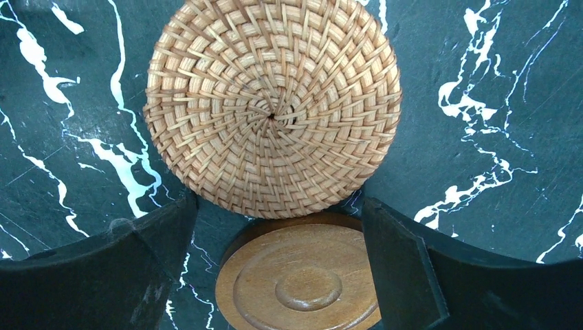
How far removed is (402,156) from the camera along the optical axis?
14.6cm

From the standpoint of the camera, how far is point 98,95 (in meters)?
0.124

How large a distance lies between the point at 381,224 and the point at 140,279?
88 mm

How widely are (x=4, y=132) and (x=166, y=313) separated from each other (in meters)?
0.137

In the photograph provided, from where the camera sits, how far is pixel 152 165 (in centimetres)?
14.1

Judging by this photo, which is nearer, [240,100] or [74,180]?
[240,100]

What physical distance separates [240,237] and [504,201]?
0.147 m

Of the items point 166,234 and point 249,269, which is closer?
point 166,234

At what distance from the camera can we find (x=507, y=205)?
165mm

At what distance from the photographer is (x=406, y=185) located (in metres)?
0.155

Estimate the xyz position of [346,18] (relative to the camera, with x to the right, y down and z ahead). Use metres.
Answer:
(0.020, -0.055, 0.109)

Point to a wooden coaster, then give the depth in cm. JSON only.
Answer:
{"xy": [299, 282], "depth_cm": 17.6}

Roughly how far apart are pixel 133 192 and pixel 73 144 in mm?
33

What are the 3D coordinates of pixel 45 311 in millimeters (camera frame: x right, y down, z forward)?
(-49, 29, 59)

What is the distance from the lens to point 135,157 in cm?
13.8

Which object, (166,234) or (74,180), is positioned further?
(74,180)

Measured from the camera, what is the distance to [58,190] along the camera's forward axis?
145 mm

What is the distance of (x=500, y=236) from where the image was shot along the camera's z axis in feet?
0.581

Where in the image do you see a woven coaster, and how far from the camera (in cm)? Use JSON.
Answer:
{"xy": [273, 103], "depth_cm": 12.4}
